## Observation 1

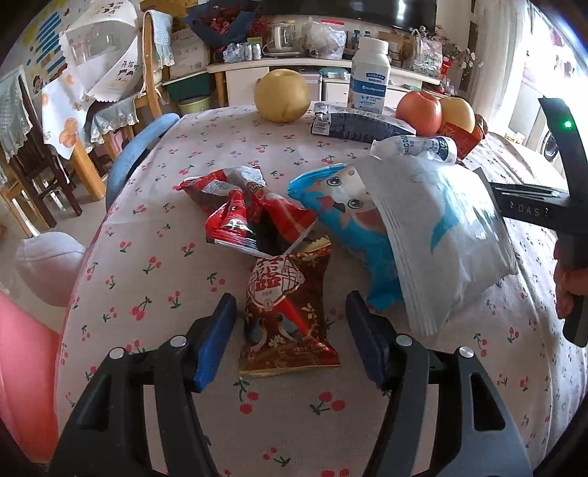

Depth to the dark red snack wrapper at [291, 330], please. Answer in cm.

about 9.4 cm

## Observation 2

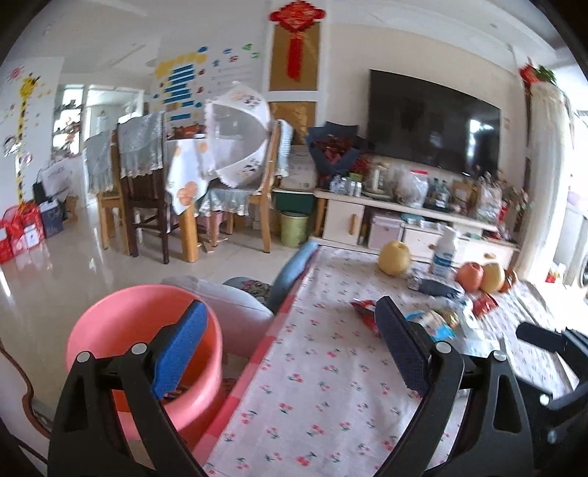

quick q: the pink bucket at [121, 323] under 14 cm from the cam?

nope

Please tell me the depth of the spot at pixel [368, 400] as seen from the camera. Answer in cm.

about 19.7 cm

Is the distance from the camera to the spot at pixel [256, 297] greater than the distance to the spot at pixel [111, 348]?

yep

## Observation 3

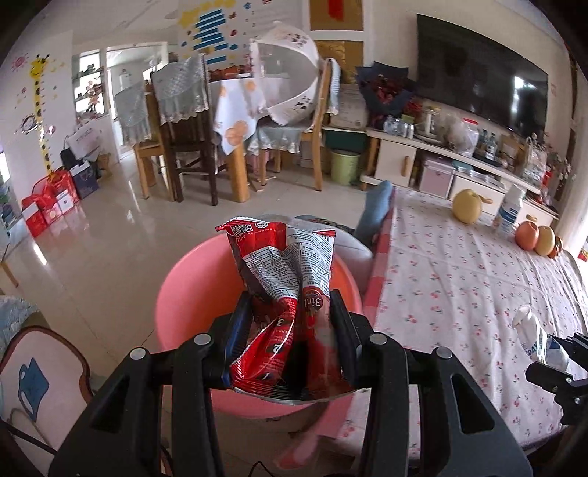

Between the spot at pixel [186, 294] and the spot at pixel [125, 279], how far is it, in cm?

about 97.9 cm

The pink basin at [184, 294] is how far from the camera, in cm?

about 24.2 cm

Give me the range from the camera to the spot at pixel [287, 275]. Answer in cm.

about 11.1 cm

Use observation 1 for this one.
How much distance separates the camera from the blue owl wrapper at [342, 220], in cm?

about 12.2 cm

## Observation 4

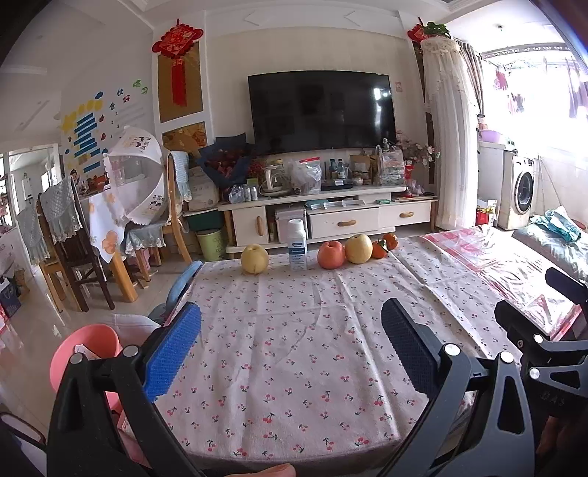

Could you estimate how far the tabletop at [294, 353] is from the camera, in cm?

about 34.4 cm

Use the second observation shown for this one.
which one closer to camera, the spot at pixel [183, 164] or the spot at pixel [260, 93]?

the spot at pixel [183, 164]

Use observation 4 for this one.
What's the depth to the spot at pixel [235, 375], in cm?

about 30.5 cm

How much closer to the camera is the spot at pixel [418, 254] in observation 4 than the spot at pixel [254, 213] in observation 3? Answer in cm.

72.0 cm

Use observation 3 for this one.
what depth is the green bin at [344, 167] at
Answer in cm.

about 151.1 cm

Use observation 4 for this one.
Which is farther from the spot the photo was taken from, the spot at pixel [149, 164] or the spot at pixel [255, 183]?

the spot at pixel [255, 183]

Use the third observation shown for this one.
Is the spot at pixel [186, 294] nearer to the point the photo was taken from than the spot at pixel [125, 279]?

yep

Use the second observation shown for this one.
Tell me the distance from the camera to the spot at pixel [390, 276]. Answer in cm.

about 47.5 cm

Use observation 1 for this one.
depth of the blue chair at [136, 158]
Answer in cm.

about 23.9 cm

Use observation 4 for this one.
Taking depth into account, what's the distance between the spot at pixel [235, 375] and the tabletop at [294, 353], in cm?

about 10.5 cm

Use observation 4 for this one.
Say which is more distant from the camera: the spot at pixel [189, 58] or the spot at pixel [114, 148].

the spot at pixel [189, 58]

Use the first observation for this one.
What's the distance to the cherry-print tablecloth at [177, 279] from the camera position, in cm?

about 13.4 cm

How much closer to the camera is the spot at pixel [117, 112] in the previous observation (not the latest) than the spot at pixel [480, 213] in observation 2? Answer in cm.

16.7 cm

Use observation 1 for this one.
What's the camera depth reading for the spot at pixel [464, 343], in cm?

about 10.0 cm

